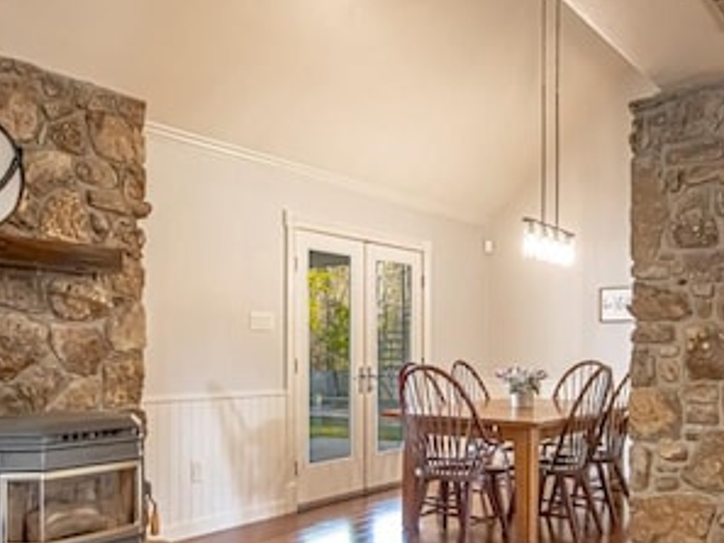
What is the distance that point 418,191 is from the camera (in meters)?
6.39

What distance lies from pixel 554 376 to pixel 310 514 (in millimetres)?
2789

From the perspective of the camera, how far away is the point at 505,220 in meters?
7.25

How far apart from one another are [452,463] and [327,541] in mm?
872

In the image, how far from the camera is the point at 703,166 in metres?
2.92

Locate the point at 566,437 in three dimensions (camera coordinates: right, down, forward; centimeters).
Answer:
(133, 108, 475)

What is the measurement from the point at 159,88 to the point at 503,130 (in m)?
3.01

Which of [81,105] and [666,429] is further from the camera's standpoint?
[81,105]

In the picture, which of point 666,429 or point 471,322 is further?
point 471,322

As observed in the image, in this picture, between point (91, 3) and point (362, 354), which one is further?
point (362, 354)

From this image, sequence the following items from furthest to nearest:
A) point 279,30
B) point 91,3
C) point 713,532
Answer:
point 279,30 → point 91,3 → point 713,532

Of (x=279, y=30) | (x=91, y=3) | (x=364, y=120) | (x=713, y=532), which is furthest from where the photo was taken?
(x=364, y=120)

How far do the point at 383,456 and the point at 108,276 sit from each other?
2.95 m

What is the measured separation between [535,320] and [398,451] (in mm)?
1843

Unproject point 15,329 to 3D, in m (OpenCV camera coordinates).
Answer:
(-1.55, 0.28, 3.52)

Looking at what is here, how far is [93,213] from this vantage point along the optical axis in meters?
3.93

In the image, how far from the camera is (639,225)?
10.1 feet

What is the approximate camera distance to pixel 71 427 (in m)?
2.45

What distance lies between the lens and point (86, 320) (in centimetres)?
379

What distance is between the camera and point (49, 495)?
7.81 ft

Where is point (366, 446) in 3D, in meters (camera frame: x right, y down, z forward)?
(0.05, 1.39, 5.86)

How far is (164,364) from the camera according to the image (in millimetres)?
4482

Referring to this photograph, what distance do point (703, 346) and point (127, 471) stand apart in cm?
216
